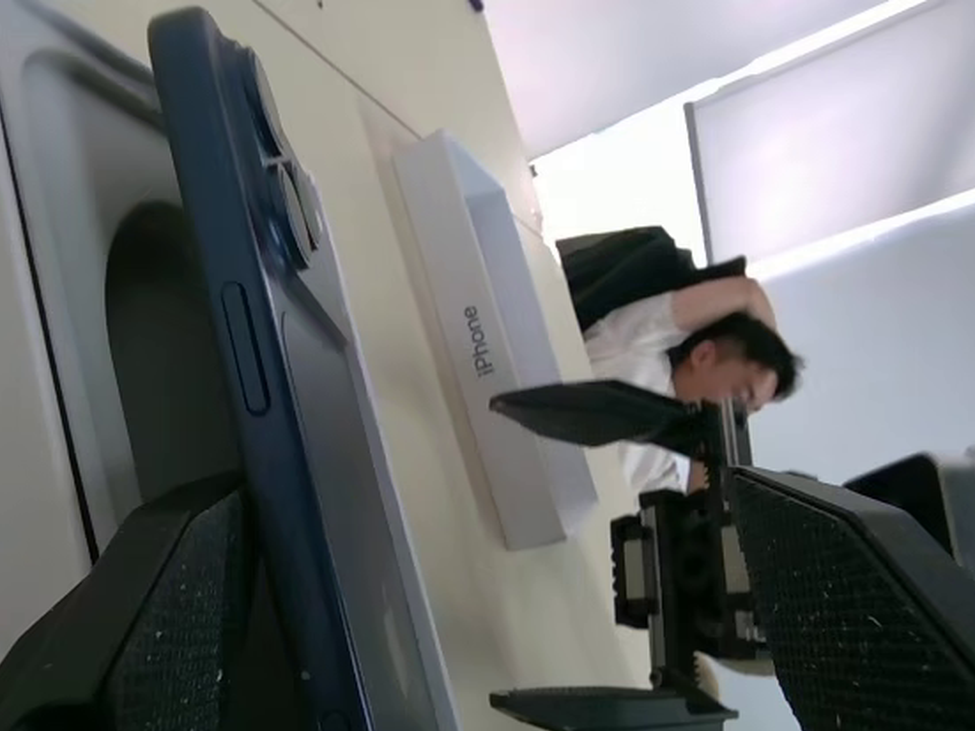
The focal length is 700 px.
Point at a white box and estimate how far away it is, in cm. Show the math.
Location: (489, 305)
Edges: (436, 132), (557, 539)
Size in pixels = sqrt((557 - 436)**2 + (539 - 132)**2) = 425 px
Actual size ~ 20.9 cm
Distance from the camera = focal length * actual size / size in pixels = 700 * 20.9 / 425 = 34.4 cm
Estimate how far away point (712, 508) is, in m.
0.22
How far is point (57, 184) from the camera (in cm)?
10.9
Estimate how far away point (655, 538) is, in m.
0.22
